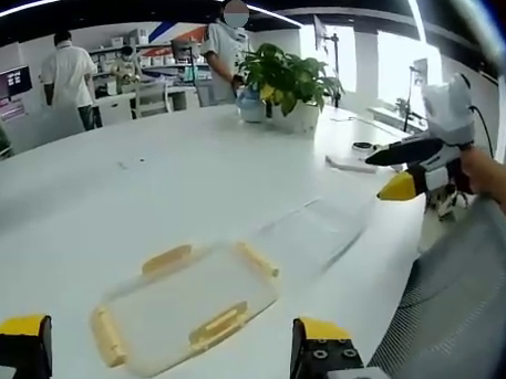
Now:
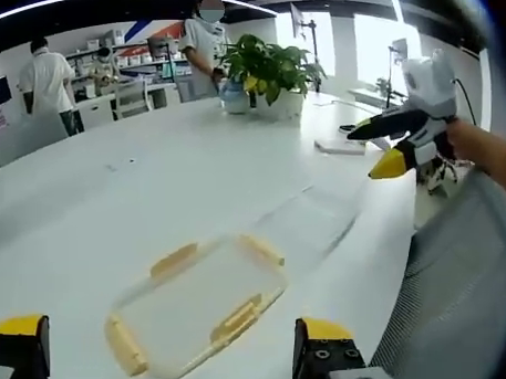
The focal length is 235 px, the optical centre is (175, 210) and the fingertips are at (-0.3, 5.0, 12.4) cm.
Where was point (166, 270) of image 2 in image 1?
[158, 268]
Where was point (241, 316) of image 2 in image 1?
[224, 322]
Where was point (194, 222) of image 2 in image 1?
[193, 225]
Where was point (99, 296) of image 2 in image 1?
[91, 288]
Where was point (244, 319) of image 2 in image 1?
[226, 325]
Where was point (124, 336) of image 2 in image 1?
[107, 328]
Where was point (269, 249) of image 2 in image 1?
[263, 259]
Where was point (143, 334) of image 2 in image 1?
[128, 328]
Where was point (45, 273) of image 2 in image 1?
[46, 262]
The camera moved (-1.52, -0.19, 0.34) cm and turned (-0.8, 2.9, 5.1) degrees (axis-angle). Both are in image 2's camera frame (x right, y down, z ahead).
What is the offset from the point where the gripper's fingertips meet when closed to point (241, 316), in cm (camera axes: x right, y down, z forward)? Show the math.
Same point in image 1: (224, 322)
Lens distortion: large, but it mostly cancels out here
With the camera's turn undone = (224, 322) rotated by (0.8, -2.9, -5.1) degrees = (221, 313)
Parallax in x = 221 - 241 = -20 px
Pixels from centre = 221 - 175 = 46 px
Depth = (focal length * move right - pixels from centre * move ahead) / parallax = (235 * (-1.52) - 46 * 0.34) / (-20) = (-357.2 - 15.64) / (-20) = -372.84 / (-20) = 18.6 cm
Right of the camera ~ 5.8 cm
Down from the camera ~ 9.3 cm
From the fingertips = (right, down, depth) - fingertips = (5.8, 9.3, 18.6) - (-0.3, 5.0, 12.4) = (6.1, 4.3, 6.2) cm
Between the fingers? no
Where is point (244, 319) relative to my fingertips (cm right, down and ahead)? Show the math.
Same point in image 1: (226, 325)
Lens distortion: large, but it mostly cancels out here
With the camera's turn undone = (226, 325) rotated by (0.8, -2.9, -5.1) degrees = (223, 315)
Parallax in x = 223 - 244 = -21 px
Pixels from centre = 223 - 175 = 48 px
Depth = (focal length * move right - pixels from centre * move ahead) / parallax = (235 * (-1.52) - 48 * 0.34) / (-21) = (-357.2 - 16.32) / (-21) = -373.52 / (-21) = 17.8 cm
Right of the camera ~ 5.8 cm
Down from the camera ~ 9.3 cm
From the fingertips = (right, down, depth) - fingertips = (5.8, 9.3, 17.8) - (-0.3, 5.0, 12.4) = (6.1, 4.3, 5.4) cm
Between the fingers? no
